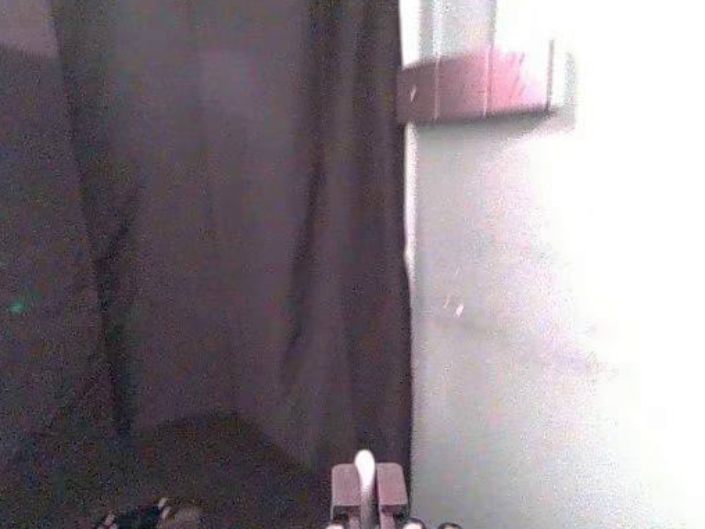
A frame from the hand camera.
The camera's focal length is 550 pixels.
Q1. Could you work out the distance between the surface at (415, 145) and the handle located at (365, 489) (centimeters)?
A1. Approx. 80.9 cm

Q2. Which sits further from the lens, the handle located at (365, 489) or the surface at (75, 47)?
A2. The surface at (75, 47)

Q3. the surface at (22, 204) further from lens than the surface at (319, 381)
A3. No

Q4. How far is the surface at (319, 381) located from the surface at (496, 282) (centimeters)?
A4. Approx. 34.5 cm

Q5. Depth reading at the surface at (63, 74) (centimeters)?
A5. Approx. 69.1 cm

